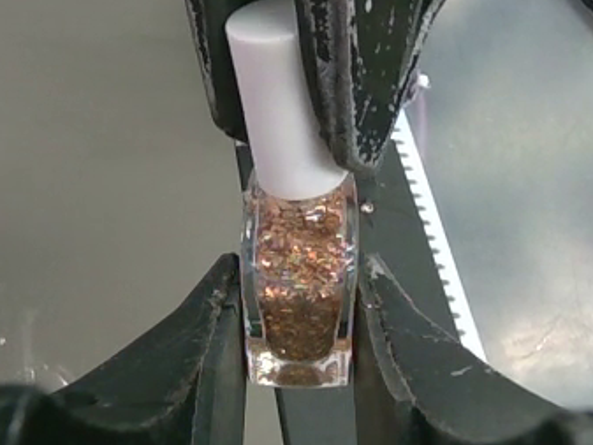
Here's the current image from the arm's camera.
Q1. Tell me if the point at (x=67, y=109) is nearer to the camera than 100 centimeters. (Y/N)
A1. Y

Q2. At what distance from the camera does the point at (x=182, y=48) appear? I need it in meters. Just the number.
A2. 0.468

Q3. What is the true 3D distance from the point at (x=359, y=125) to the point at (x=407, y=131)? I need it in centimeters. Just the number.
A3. 39.2

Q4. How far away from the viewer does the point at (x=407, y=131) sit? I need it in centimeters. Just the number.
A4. 48.6

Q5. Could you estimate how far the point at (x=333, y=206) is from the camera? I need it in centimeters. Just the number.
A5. 11.6

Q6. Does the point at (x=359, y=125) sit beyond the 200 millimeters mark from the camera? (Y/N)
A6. N

